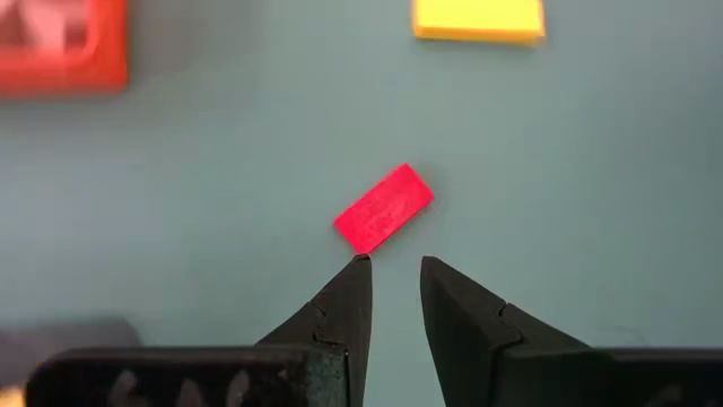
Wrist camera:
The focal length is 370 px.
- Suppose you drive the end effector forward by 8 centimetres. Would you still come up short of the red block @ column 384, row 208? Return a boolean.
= True
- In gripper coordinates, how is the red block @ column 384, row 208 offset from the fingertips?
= Right by 0.2 centimetres, down by 2.4 centimetres, forward by 11.8 centimetres
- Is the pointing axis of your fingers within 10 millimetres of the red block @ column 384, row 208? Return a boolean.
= False
